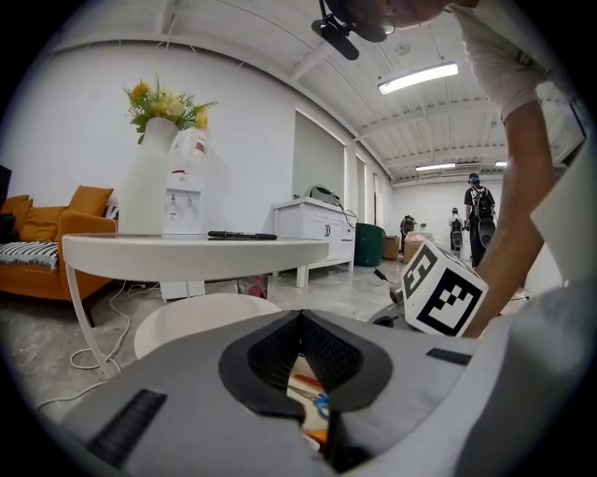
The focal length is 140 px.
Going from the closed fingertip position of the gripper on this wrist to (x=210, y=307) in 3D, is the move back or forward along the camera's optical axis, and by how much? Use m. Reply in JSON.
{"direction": "forward", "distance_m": 0.314}

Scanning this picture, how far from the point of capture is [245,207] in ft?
4.521

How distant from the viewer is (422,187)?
3.883 m

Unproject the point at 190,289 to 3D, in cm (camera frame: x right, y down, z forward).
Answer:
(-75.9, 35.6, 81.6)

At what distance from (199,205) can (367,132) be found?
343.4cm

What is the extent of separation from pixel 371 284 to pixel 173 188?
1.873m

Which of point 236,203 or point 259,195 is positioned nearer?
point 236,203

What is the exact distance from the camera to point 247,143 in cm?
132.9

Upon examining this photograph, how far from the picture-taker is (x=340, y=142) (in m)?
2.626

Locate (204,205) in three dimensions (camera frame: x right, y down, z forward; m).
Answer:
(-0.850, -0.304, 1.117)

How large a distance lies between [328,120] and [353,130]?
23.40 inches

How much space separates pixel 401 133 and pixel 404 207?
9.025 feet

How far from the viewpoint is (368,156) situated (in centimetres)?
337.9

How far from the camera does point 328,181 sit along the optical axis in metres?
2.413

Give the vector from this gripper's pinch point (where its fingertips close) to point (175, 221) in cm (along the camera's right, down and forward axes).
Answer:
(-82.9, -17.1, 65.1)

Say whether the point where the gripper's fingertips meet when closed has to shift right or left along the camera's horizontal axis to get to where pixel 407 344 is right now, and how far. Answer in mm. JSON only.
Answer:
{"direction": "right", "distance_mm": 43}

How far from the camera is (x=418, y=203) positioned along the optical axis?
401.1 cm

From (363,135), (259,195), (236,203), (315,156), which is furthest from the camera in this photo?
(363,135)

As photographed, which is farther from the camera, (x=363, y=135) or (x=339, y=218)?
(x=363, y=135)

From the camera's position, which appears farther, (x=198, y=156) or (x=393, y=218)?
(x=393, y=218)

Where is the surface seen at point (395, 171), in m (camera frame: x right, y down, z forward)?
(3.431, -2.374, 4.110)

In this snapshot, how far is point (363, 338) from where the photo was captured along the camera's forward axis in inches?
2.37

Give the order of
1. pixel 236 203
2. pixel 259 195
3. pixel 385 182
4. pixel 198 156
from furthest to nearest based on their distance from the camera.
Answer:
1. pixel 385 182
2. pixel 259 195
3. pixel 236 203
4. pixel 198 156

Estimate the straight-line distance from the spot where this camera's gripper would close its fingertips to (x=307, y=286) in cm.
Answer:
121.3

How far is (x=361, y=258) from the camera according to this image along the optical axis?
2218 millimetres

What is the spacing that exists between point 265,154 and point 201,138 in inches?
30.60

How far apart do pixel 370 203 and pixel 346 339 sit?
4.259m
